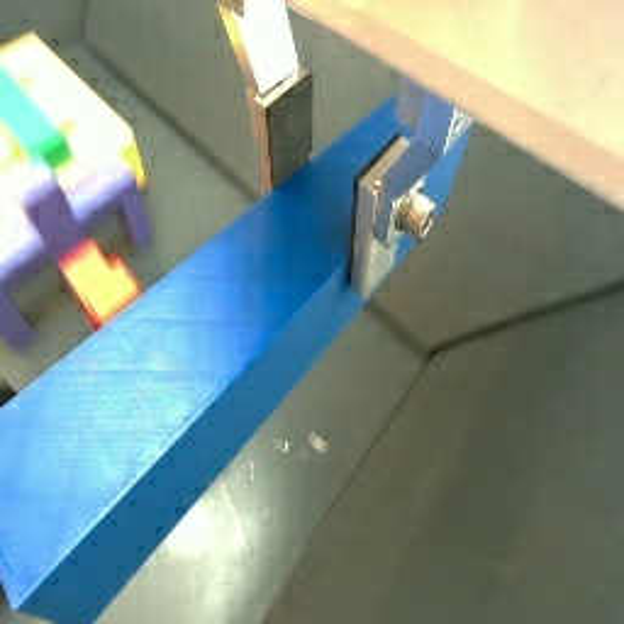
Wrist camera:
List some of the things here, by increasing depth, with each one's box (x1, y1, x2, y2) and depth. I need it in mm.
- orange red block: [58, 239, 141, 329], 268 mm
- purple plastic block: [0, 163, 151, 349], 329 mm
- green block: [0, 68, 71, 168], 376 mm
- yellow block: [0, 34, 146, 188], 416 mm

